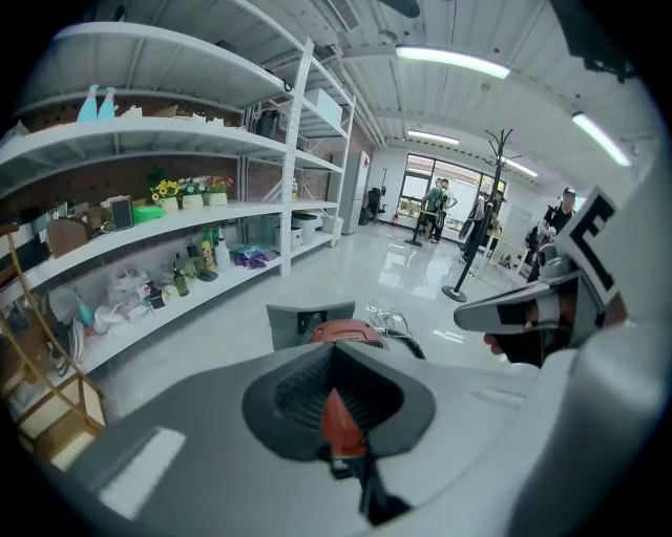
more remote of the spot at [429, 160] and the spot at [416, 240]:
the spot at [429, 160]
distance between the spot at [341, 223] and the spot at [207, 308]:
1.83 meters
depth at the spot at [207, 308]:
0.84 meters
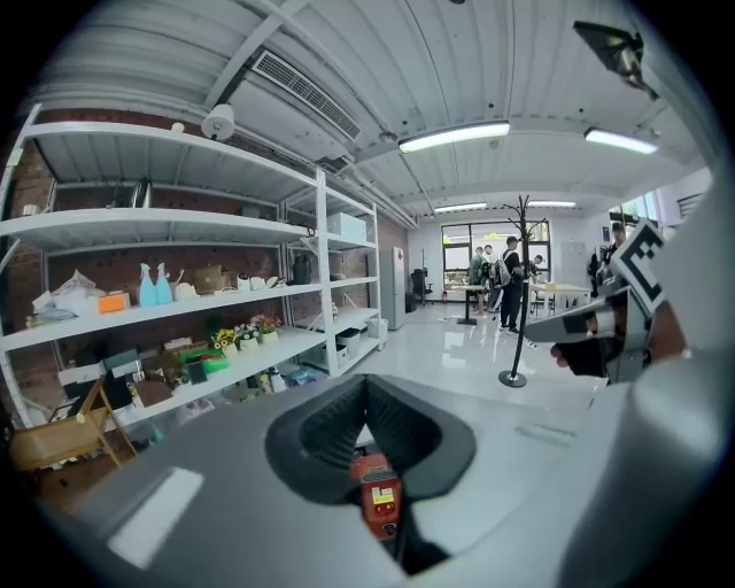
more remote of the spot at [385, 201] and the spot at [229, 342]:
the spot at [385, 201]
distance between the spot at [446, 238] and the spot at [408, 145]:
4.19 meters
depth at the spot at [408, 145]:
1.43 meters
